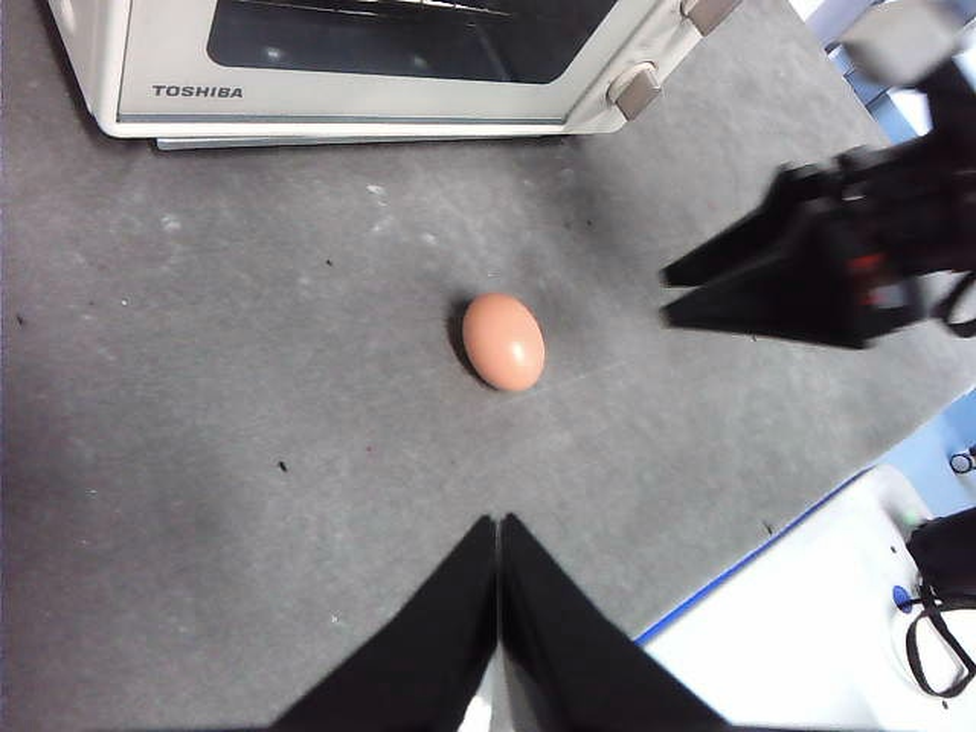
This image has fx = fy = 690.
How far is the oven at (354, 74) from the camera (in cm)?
42.1
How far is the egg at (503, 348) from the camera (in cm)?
39.5
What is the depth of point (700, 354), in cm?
51.5
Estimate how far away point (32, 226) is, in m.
0.311
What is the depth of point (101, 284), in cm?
31.5
